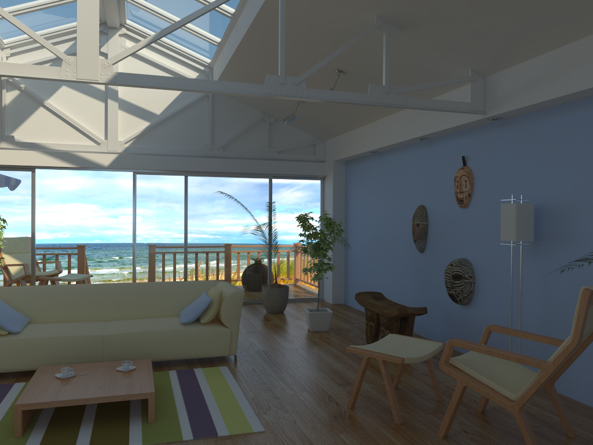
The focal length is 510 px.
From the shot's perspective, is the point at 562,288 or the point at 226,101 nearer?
the point at 562,288

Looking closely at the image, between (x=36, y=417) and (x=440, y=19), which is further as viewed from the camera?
(x=440, y=19)

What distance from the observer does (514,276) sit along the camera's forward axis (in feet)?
14.4

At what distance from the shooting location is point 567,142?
12.6 feet

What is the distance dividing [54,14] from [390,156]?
4.61 m

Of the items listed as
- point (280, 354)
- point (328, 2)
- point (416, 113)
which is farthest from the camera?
point (416, 113)

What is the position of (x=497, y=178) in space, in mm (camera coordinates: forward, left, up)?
(4589, -1798, 396)

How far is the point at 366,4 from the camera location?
4.04 meters

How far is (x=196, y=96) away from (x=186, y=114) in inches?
12.1

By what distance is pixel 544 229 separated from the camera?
4062 millimetres

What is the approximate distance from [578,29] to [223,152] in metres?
5.24

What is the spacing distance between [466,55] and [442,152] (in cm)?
137

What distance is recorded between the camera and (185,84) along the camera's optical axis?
3682 millimetres

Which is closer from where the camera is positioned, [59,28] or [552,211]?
[552,211]

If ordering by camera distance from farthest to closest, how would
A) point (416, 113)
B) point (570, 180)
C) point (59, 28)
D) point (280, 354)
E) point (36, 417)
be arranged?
point (59, 28), point (416, 113), point (280, 354), point (570, 180), point (36, 417)

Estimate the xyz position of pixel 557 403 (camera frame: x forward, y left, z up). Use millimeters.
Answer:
(3173, -1612, -1118)

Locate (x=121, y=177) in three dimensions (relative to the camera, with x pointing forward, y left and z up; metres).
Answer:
(13.57, 4.61, 1.20)

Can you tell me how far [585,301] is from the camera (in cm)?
256

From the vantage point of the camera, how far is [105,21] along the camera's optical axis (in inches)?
282

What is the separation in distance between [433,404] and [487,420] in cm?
40

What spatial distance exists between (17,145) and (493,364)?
648 centimetres

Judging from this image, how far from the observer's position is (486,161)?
4.74 metres

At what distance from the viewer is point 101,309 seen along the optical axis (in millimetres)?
4907
